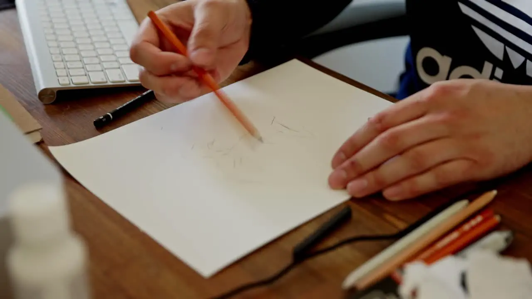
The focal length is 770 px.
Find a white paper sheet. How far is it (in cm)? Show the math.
Location: (225, 164)
Edges: (100, 198), (387, 105)
Size in pixels = sqrt((387 - 100)**2 + (198 - 105)**2) = 302 px
Physical size ~ 29.1 cm
Depth = focal length * physical size / size in pixels = 770 * 29.1 / 302 = 74.2 cm
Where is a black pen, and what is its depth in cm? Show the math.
Location: (124, 109)
Edges: (94, 125), (153, 93)
Size in pixels = sqrt((153 - 94)**2 + (125 - 93)**2) = 67 px
Physical size ~ 7.2 cm
Depth = focal length * physical size / size in pixels = 770 * 7.2 / 67 = 82.7 cm
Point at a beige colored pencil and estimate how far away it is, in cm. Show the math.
Location: (425, 241)
Edges: (357, 289), (496, 191)
Size in pixels = sqrt((496 - 357)**2 + (289 - 191)**2) = 170 px
Physical size ~ 13.9 cm
Depth = focal length * physical size / size in pixels = 770 * 13.9 / 170 = 63.0 cm
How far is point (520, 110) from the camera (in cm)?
73.6
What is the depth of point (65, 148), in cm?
76.1
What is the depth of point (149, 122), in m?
0.808
